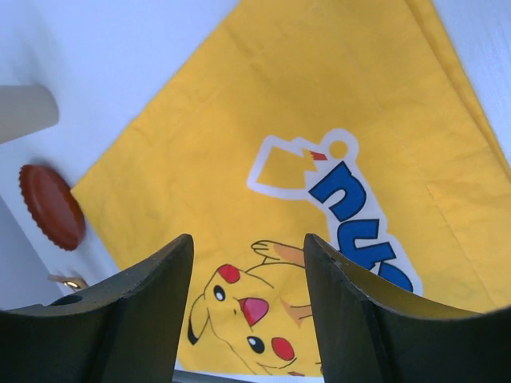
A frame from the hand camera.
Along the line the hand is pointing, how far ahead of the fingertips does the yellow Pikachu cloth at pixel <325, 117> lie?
Around 13.1 cm
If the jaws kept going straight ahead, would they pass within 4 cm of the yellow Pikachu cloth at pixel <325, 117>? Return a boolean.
False
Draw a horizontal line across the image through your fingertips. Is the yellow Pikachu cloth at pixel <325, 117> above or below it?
Above
